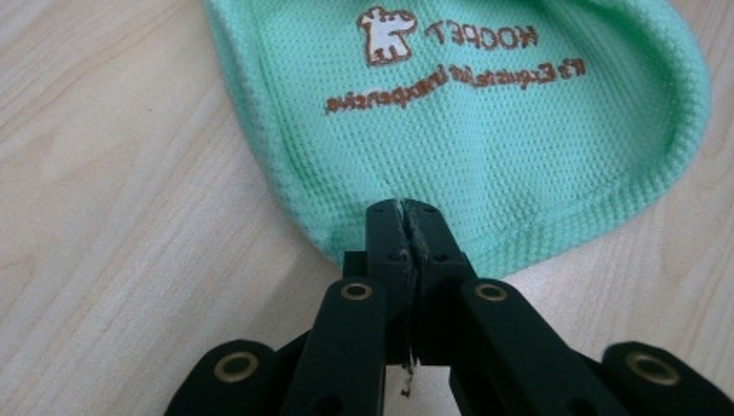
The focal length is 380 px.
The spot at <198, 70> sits 12 centimeters from the camera.
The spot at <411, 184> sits 10 centimeters from the camera.
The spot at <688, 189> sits 13 centimeters from the camera.
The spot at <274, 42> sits 12 centimeters from the camera.
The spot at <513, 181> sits 12 centimeters from the camera.
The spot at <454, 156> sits 11 centimeters from the camera.
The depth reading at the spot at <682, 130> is 13 centimeters.
